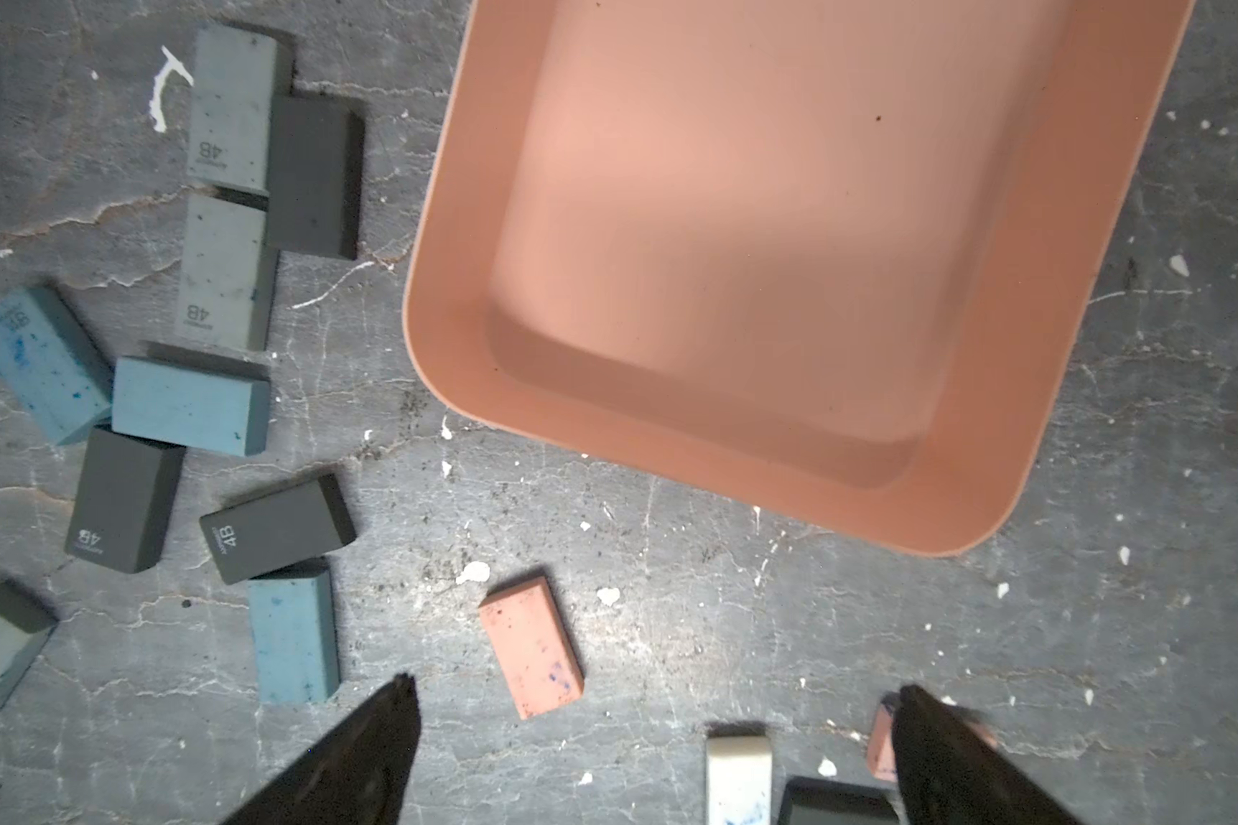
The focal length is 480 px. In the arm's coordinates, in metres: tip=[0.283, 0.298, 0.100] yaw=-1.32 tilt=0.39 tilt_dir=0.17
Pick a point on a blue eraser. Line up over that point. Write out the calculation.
Blue eraser: at (180, 405)
Spot straight below the gripper: (657, 553)
Error right in the picture ≈ -0.162 m
Error up in the picture ≈ 0.052 m
Picture right, in the arm's axes = (cos(yaw), sin(yaw)) = (cos(-1.32), sin(-1.32)) = (0.248, -0.969)
Picture up, in the arm's axes = (-sin(yaw), cos(yaw)) = (0.969, 0.248)
Move = error right × picture right + error up × picture up = -0.162 × (0.248, -0.969) + 0.052 × (0.969, 0.248) = (0.010, 0.170) m
Target = tip + move = (0.283, 0.298) + (0.010, 0.170) = (0.293, 0.468) m
Distance to move = √(0.010² + 0.170²) = 0.170 m
Lined up already (within 0.02 m)? 0.170 ≥ 0.02, so no
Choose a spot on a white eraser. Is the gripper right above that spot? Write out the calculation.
White eraser: at (736, 755)
Spot straight below the gripper: (657, 553)
Error right in the picture ≈ 0.032 m
Error up in the picture ≈ -0.074 m
Picture right, in the arm's axes = (cos(yaw), sin(yaw)) = (cos(-1.32), sin(-1.32)) = (0.248, -0.969)
Picture up, in the arm's axes = (-sin(yaw), cos(yaw)) = (0.969, 0.248)
Move = error right × picture right + error up × picture up = 0.032 × (0.248, -0.969) + (-0.074) × (0.969, 0.248) = (-0.064, -0.049) m
Target = tip + move = (0.283, 0.298) + (-0.064, -0.049) = (0.219, 0.249) m
Distance to move = √((-0.064)² + (-0.049)²) = 0.081 m
Lined up (within 0.02 m)? 0.081 ≥ 0.02, so no
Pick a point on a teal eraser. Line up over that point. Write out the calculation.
Teal eraser: at (291, 597)
Spot straight below the gripper: (657, 553)
Error right in the picture ≈ -0.130 m
Error up in the picture ≈ -0.011 m
Picture right, in the arm's axes = (cos(yaw), sin(yaw)) = (cos(-1.32), sin(-1.32)) = (0.248, -0.969)
Picture up, in the arm's axes = (-sin(yaw), cos(yaw)) = (0.969, 0.248)
Move = error right × picture right + error up × picture up = -0.130 × (0.248, -0.969) + (-0.011) × (0.969, 0.248) = (-0.043, 0.123) m
Target = tip + move = (0.283, 0.298) + (-0.043, 0.123) = (0.240, 0.421) m
Distance to move = √((-0.043)² + 0.123²) = 0.130 m
Lined up already (within 0.02 m)? 0.130 ≥ 0.02, so no
